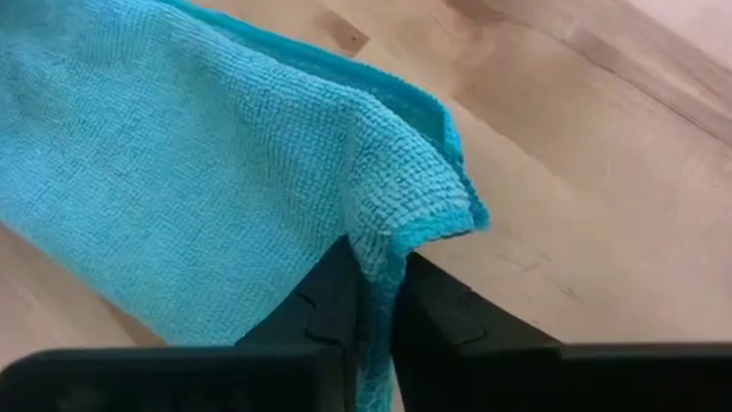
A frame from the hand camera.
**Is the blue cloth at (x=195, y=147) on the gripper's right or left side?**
Left

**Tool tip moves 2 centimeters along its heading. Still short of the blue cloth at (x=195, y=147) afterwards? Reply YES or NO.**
YES

